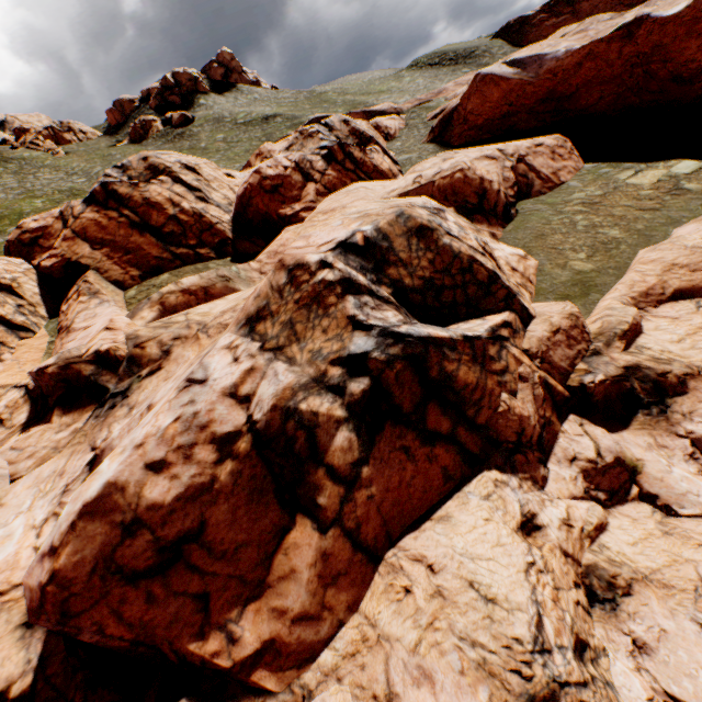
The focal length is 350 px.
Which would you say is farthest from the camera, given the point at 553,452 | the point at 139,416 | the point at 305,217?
the point at 305,217

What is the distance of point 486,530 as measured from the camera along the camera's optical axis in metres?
7.27

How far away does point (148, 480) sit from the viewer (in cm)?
713

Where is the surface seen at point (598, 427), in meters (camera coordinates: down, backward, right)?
(2.17, -10.01, 7.05)

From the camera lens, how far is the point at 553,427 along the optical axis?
10156mm

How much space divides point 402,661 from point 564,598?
10.9 feet

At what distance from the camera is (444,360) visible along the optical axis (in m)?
8.55

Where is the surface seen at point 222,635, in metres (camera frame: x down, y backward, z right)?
(5.74, -7.07, -2.60)

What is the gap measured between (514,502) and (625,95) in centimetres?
3751

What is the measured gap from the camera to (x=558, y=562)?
7727 mm

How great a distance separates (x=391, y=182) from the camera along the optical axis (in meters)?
26.1

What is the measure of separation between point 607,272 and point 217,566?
63.5 feet

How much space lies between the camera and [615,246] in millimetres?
17906

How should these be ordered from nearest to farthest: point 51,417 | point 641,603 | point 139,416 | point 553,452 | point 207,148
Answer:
point 641,603, point 553,452, point 139,416, point 51,417, point 207,148

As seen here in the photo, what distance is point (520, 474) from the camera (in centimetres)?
903

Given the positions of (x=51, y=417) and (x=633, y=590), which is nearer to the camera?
(x=633, y=590)

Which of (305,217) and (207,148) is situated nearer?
(305,217)

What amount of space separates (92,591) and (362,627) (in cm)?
521

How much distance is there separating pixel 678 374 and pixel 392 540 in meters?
9.50

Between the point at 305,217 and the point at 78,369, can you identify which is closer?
the point at 78,369

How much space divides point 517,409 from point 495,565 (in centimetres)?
403

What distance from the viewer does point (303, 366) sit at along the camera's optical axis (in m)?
8.77

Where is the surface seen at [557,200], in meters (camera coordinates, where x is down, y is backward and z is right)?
(-9.80, -22.80, 13.43)
